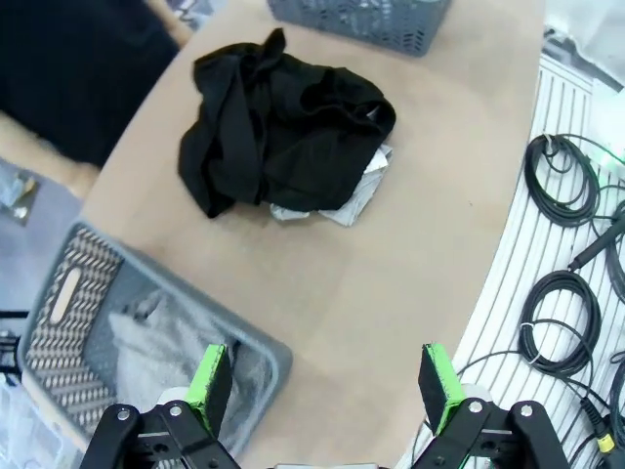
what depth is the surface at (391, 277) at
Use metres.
0.417 metres
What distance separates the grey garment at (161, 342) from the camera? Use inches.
13.8 inches
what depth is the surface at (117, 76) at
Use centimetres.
57.7 centimetres
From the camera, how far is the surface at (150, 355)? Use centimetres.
34.8 centimetres
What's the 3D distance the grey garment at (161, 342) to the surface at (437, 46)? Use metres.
0.574 metres
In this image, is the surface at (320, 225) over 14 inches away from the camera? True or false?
true
